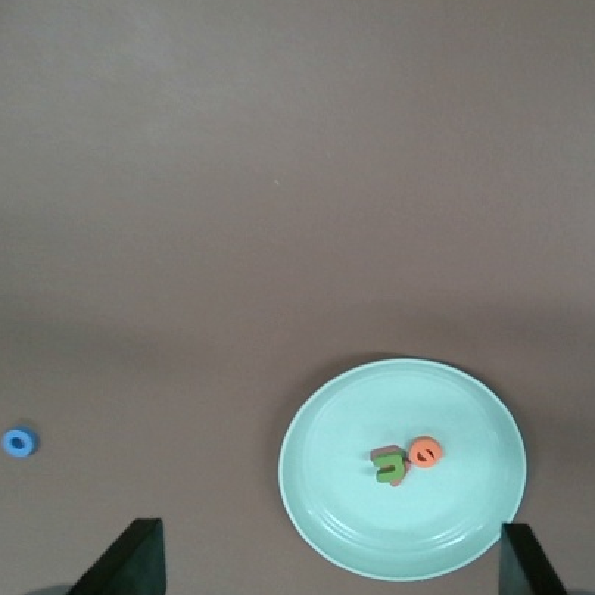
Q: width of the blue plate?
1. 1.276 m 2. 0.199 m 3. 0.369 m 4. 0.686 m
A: 2.
